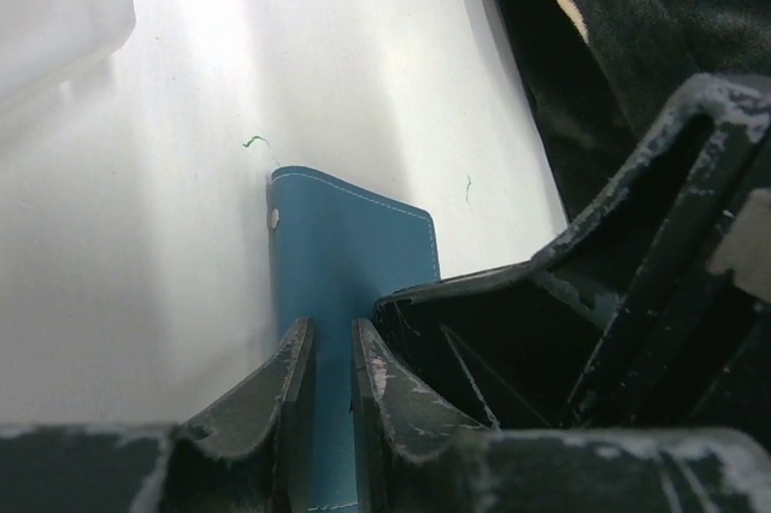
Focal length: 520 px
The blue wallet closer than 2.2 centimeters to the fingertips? no
